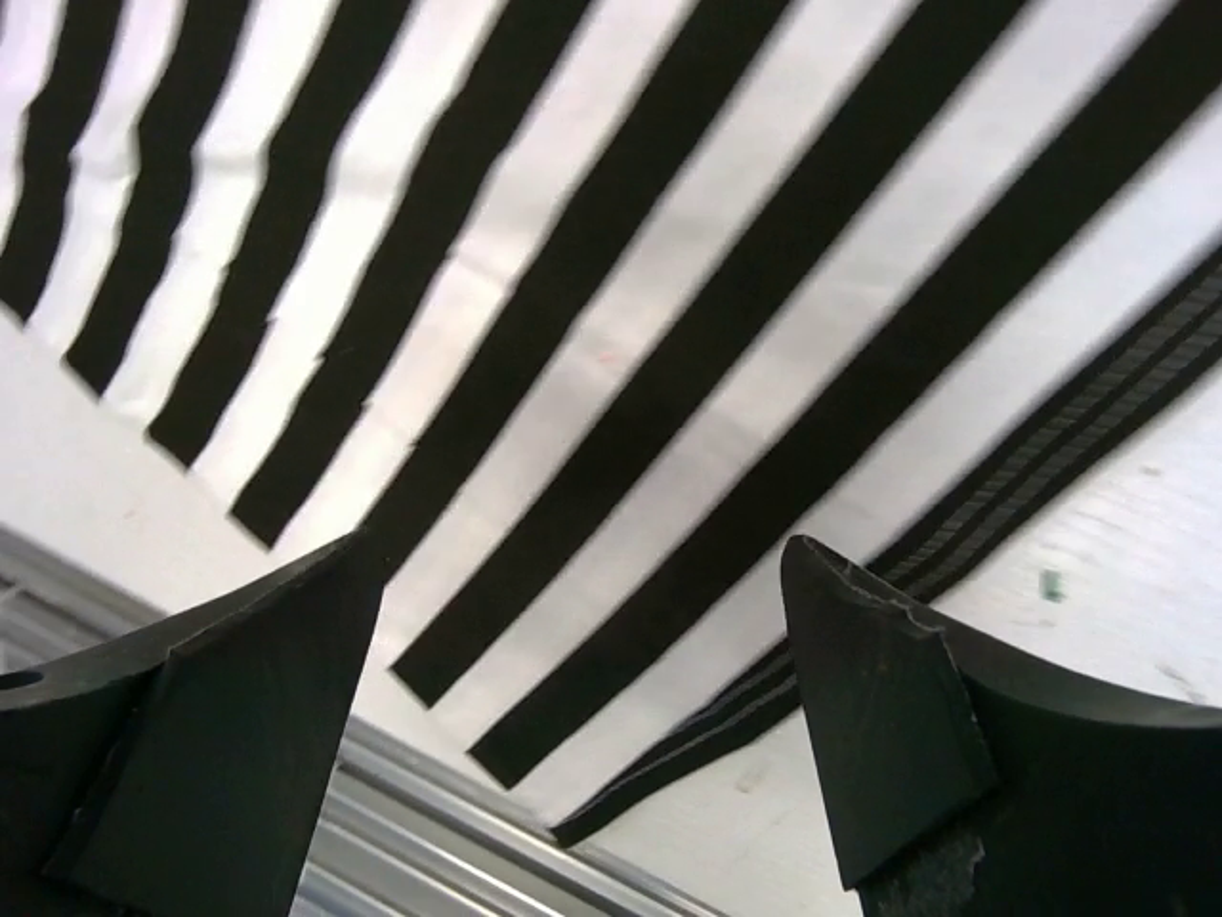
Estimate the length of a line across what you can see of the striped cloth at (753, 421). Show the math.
Physical size ~ 29.9 cm
Opposite edges: (130, 421), (1148, 421)
Size in the image = 1148 - 130 = 1018 px
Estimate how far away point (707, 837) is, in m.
0.240
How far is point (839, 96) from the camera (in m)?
0.160
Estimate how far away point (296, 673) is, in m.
0.110
